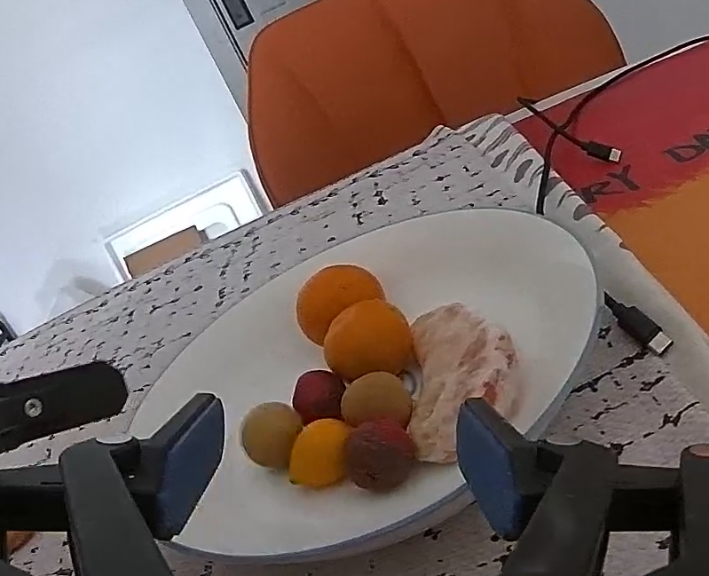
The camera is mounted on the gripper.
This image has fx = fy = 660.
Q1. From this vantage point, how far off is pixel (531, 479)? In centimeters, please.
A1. 9.4 cm

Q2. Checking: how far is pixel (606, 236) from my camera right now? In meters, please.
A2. 0.292 m

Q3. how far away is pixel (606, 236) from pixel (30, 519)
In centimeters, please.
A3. 27.1 cm

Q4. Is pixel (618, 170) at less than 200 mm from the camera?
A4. no

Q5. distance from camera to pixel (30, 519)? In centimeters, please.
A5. 8.3 cm

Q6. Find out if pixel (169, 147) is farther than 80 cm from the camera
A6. yes

